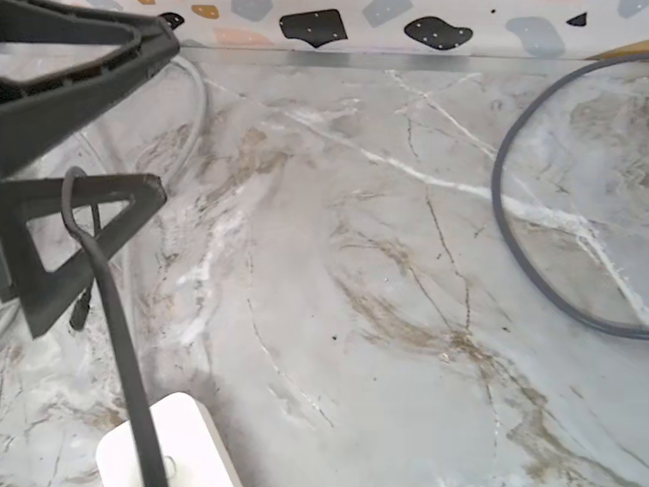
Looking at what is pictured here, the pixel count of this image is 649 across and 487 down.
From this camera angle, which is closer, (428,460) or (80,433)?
(428,460)

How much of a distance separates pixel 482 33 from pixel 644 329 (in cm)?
23.7

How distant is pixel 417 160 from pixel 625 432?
20.0 centimetres

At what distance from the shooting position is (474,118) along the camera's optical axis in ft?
1.504

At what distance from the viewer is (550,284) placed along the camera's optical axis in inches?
15.42

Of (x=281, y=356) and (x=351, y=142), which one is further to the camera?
(x=351, y=142)

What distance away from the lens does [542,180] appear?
42.7cm

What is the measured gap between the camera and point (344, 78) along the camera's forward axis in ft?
1.624

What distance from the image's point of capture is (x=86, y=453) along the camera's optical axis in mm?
363

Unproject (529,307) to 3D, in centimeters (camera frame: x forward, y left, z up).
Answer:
(38.6, -11.4, -3.7)

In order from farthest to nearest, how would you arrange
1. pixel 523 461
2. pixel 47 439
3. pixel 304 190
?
pixel 304 190
pixel 47 439
pixel 523 461

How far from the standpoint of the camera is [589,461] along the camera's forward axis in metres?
0.341

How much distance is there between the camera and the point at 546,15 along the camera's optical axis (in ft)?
1.563

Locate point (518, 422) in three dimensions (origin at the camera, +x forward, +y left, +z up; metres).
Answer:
(0.353, -0.101, -0.093)

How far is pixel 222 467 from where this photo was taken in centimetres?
32.3

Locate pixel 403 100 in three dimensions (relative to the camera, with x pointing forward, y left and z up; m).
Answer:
(0.475, -0.052, 0.099)

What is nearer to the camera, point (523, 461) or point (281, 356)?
point (523, 461)

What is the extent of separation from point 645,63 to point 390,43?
0.567ft

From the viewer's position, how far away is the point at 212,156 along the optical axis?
1.556ft

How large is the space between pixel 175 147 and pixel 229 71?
8.4cm

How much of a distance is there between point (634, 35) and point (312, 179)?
0.233m

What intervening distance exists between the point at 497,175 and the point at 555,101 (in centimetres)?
6.8

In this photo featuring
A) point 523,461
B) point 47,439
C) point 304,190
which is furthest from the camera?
point 304,190
